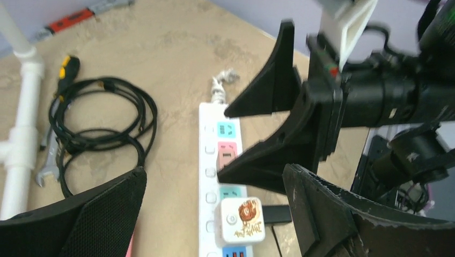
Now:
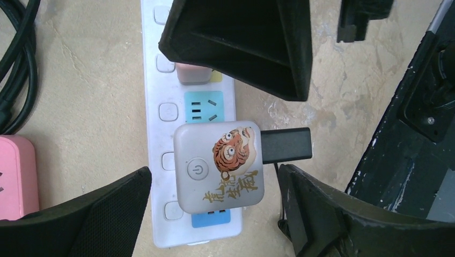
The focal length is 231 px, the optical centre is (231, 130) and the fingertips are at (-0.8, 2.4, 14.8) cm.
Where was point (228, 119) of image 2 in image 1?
[243, 196]
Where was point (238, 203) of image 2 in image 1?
[252, 239]
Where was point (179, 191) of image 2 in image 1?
[222, 231]
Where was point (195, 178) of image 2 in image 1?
[230, 223]
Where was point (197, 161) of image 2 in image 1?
[231, 214]
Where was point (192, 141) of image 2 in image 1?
[228, 205]
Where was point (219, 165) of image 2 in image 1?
[242, 217]
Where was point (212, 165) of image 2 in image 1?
[238, 217]
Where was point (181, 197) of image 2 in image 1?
[223, 233]
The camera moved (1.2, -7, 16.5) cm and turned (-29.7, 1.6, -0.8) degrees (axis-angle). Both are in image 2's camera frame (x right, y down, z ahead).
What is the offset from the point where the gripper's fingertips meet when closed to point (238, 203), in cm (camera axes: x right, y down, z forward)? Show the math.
Same point in image 1: (252, 239)
Lens distortion: small
Corrected for the turn = (252, 239) rotated by (29.7, -1.6, 0.8) degrees = (243, 112)
Parallax in y = 112 − 203 = -91 px
Pixels from centre = 112 − 130 = -18 px
Depth = (focal length × move down − pixels from centre × move ahead) ÷ parallax = (231 × (-7) − (-18) × 16.5) ÷ (-91) = (-1617 − (-297)) ÷ (-91) = -1320 ÷ (-91) = 14.5 cm
Right of the camera = (x − centre x) × depth ÷ focal length = (238 − 231) × 14.5 ÷ 231 = 0.4 cm
Down from the camera = (y − centre y) × depth ÷ focal length = (203 − 130) × 14.5 ÷ 231 = 4.6 cm
Offset = (right, down, depth) − fingertips = (0.4, 4.6, 14.5) − (-0.8, 2.4, 14.8) = (1.2, 2.2, -0.3) cm
Would the fingertips close on that exact spot? maybe
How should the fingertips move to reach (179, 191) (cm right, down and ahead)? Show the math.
Same point in image 1: (222, 231)
Lens distortion: small
Corrected for the turn = (222, 231) rotated by (29.7, -1.6, 0.8) degrees = (216, 105)
Parallax in y = 105 − 191 = -86 px
Pixels from centre = 105 − 130 = -25 px
Depth = (focal length × move down − pixels from centre × move ahead) ÷ parallax = (231 × (-7) − (-25) × 16.5) ÷ (-86) = (-1617 − (-412.5)) ÷ (-86) = -1204.5 ÷ (-86) = 14.0 cm
Right of the camera = (x − centre x) × depth ÷ focal length = (179 − 231) × 14.0 ÷ 231 = -3.2 cm
Down from the camera = (y − centre y) × depth ÷ focal length = (191 − 130) × 14.0 ÷ 231 = 3.7 cm
Offset = (right, down, depth) − fingertips = (-3.2, 3.7, 14.0) − (-0.8, 2.4, 14.8) = (-2.4, 1.3, -0.8) cm
Would the fingertips close on that exact spot? maybe
